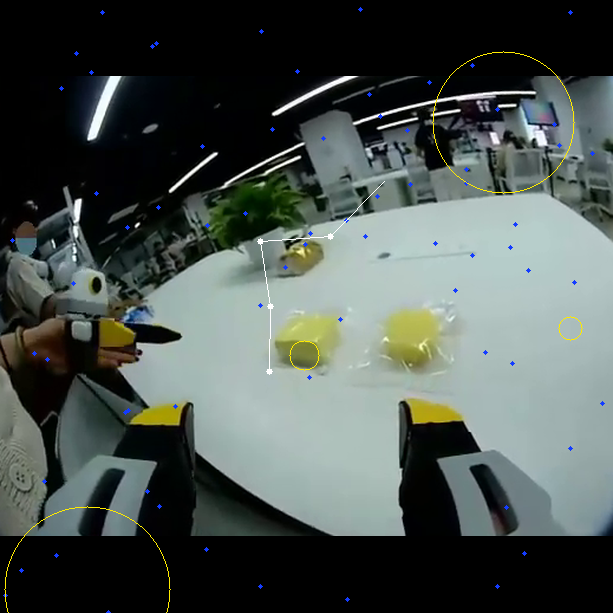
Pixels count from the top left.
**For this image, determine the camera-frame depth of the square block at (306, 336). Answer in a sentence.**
The square block at (306, 336) sits about 37.5 cm away.

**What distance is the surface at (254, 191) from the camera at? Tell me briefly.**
78.8 cm.

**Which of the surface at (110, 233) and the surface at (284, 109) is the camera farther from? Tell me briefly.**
The surface at (110, 233).

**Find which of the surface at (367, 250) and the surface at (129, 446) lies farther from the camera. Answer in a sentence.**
That would be the surface at (367, 250).

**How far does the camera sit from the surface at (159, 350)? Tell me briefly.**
Maybe 64.1 cm.

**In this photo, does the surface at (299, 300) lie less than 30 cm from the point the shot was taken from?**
No

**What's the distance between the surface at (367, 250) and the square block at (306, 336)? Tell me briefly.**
roughly 44.9 cm

